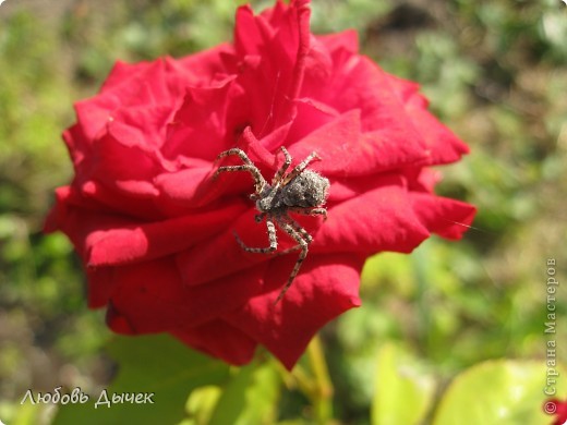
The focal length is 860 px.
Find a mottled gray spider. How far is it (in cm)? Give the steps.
Position in the image: (284, 202)
Edges: (281, 146), (290, 286)
Size in the image = √((290 - 281)² + (286 - 146)²) = 140 px
Actual size ≈ 2.5 cm
Depth = focal length × actual size / size in the image = 860 × 2.5 / 140 = 15.4 cm
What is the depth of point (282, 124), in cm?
14.7
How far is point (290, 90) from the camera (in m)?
0.15
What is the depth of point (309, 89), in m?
0.15
